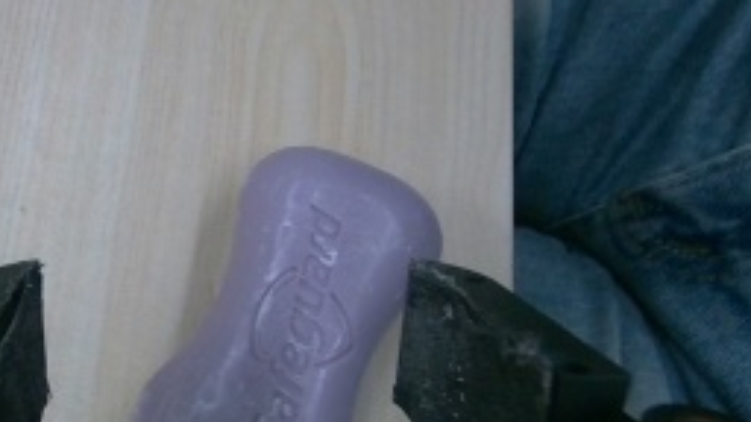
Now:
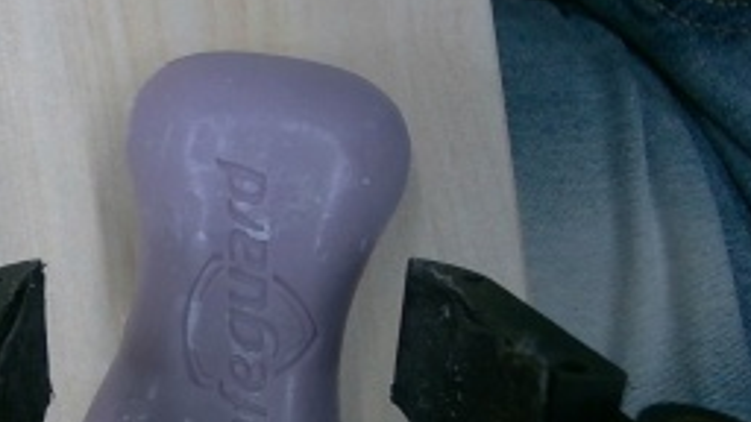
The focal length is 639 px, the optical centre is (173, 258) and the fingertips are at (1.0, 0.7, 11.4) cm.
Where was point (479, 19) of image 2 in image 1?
[503, 190]
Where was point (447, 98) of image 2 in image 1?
[472, 238]
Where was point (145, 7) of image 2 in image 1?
[270, 120]
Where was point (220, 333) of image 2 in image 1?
[281, 323]
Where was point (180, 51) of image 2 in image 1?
[293, 145]
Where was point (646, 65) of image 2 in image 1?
[627, 295]
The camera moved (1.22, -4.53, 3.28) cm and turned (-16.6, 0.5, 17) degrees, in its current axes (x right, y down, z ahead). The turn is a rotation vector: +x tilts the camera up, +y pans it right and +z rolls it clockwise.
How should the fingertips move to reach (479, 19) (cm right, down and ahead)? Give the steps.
Match in image 1: (503, 190)
Lens distortion: small
With the camera's turn undone = (503, 190) rotated by (16.6, -0.5, -17) degrees = (462, -112)
Shift in y = -112 - 19 = -131 px
Pixels from centre = -112 - 258 = -370 px
Depth = (focal length · move down - pixels from centre · move ahead) / shift = (639 · (-4.53) - (-370) · 3.28) / (-131) = (-2894.67 - (-1213.6)) / (-131) = -1681.07 / (-131) = 12.8 cm
Right of the camera = (x - centre x) · depth / focal length = (479 - 173) · 12.8 / 639 = 6.1 cm
Down from the camera = (y - centre y) · depth / focal length = (19 - 258) · 12.8 / 639 = -4.8 cm
Offset = (right, down, depth) - fingertips = (6.1, -4.8, 12.8) - (1.0, 0.7, 11.4) = (5.1, -5.5, 1.4) cm
Between the fingers? no
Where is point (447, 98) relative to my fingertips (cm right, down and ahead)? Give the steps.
Match in image 1: (472, 238)
Lens distortion: small
With the camera's turn undone = (472, 238) rotated by (16.6, -0.5, -17) degrees = (438, -46)
Shift in y = -46 - 98 = -144 px
Pixels from centre = -46 - 258 = -304 px
Depth = (focal length · move down - pixels from centre · move ahead) / shift = (639 · (-4.53) - (-304) · 3.28) / (-144) = (-2894.67 - (-997.12)) / (-144) = -1897.55 / (-144) = 13.2 cm
Right of the camera = (x - centre x) · depth / focal length = (447 - 173) · 13.2 / 639 = 5.7 cm
Down from the camera = (y - centre y) · depth / focal length = (98 - 258) · 13.2 / 639 = -3.3 cm
Offset = (right, down, depth) - fingertips = (5.7, -3.3, 13.2) - (1.0, 0.7, 11.4) = (4.7, -4.0, 1.8) cm
Between the fingers? no
